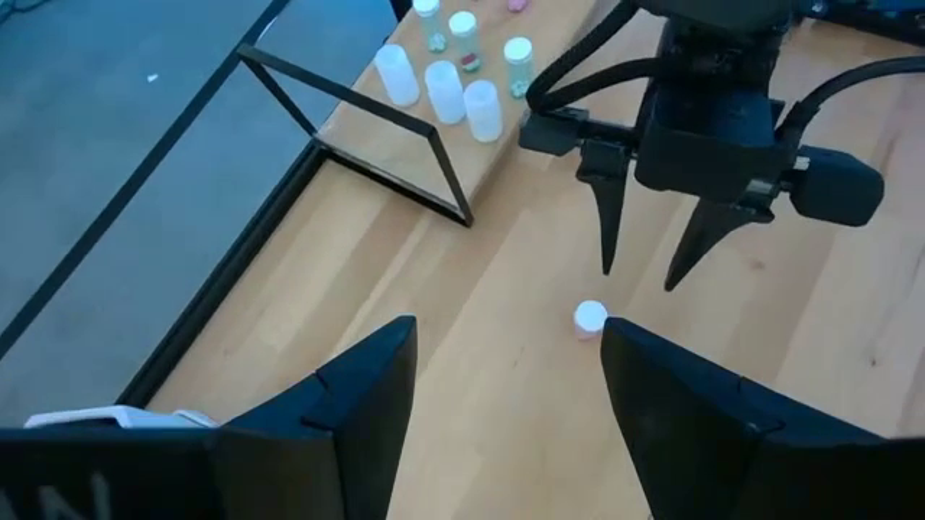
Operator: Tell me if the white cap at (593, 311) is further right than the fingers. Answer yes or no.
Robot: Yes
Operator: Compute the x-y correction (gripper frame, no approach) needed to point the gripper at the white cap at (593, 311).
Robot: Right 9.6cm / down 11.8cm
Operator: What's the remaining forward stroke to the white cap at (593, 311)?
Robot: Around 26.4cm
